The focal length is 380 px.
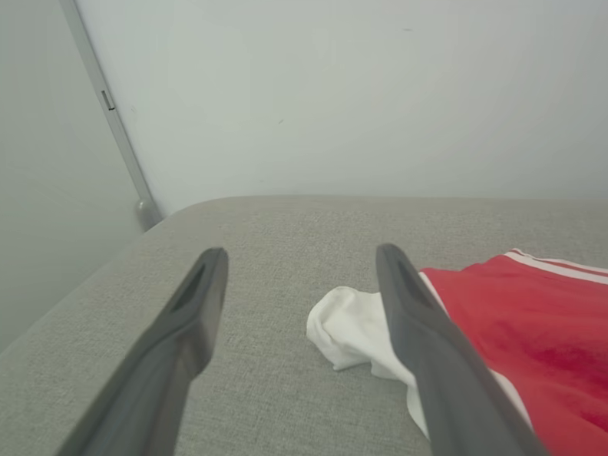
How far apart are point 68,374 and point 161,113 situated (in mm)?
543

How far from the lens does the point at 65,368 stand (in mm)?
279

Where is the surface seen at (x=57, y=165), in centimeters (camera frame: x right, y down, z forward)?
(-40.4, -10.4, 62.8)

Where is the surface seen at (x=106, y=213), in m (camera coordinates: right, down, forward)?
(-0.374, -0.029, 0.726)

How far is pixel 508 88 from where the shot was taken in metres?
0.49

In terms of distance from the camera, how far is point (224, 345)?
26.4 cm

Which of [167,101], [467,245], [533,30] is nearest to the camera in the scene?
[467,245]

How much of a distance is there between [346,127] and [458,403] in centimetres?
57.1

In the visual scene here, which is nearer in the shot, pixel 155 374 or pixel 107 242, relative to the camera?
pixel 155 374

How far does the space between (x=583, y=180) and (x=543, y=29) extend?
0.22m

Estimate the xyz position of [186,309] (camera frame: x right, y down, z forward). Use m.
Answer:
(-0.026, 0.018, 0.084)

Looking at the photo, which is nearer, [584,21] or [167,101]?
[584,21]

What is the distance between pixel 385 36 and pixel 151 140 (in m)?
0.48

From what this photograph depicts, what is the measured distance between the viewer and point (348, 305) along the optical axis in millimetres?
236

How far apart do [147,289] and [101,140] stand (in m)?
0.48

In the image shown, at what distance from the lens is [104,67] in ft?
2.26

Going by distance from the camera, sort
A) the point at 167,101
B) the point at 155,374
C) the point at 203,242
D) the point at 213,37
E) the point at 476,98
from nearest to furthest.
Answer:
the point at 155,374, the point at 203,242, the point at 476,98, the point at 213,37, the point at 167,101

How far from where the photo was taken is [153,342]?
7.6 cm

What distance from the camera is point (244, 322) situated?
280 mm

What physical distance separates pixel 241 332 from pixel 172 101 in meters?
0.54

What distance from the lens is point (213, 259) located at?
0.329 feet

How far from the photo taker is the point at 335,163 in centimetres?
63.7

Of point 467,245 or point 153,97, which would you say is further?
point 153,97
